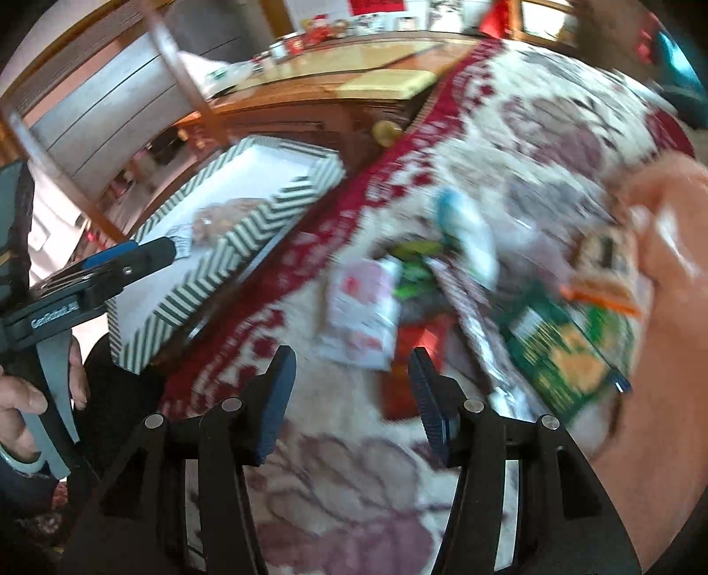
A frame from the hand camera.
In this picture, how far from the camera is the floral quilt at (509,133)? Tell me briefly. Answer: Somewhere near 30.1 centimetres.
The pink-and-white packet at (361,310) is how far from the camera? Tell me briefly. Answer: 17.9 centimetres, roughly.
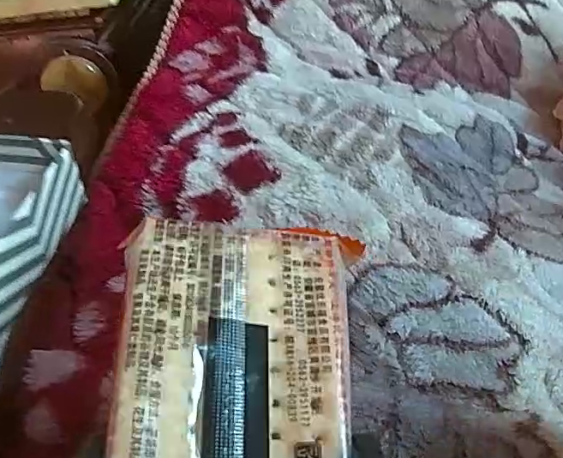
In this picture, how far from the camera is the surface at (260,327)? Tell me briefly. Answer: Somewhere near 12.0 centimetres.
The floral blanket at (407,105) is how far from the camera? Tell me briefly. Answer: 34.2 centimetres, roughly.
